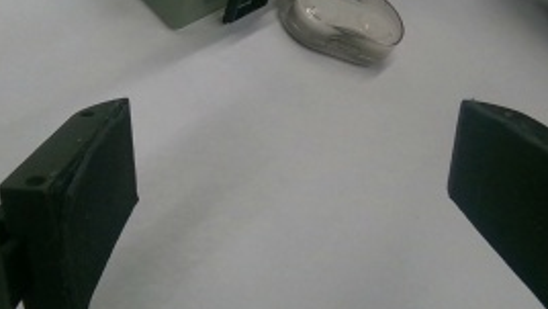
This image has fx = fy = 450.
farther item, point (485,109) vs point (283,187): Point (283,187)
point (375,33) range from camera: 9 inches
point (475,295) z-depth: 8 inches
depth reading for point (338,134): 8 inches
viewer distance to point (146,41): 7 inches
point (338,134)–point (375,33) distance: 2 inches
3D distance between point (146,41) and point (475,295): 7 inches
